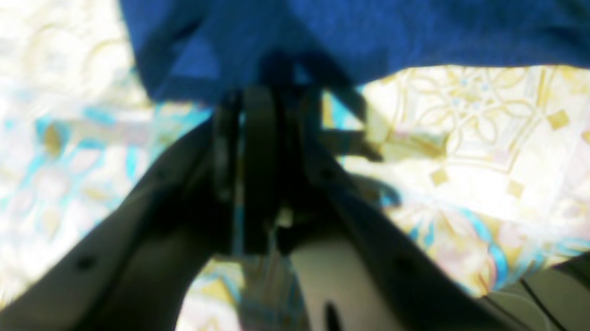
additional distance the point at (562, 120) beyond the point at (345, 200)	9 cm
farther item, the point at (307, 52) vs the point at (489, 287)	The point at (489, 287)
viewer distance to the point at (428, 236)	19 cm
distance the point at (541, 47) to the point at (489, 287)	11 cm
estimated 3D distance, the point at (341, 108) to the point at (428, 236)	7 cm
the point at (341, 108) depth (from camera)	17 cm
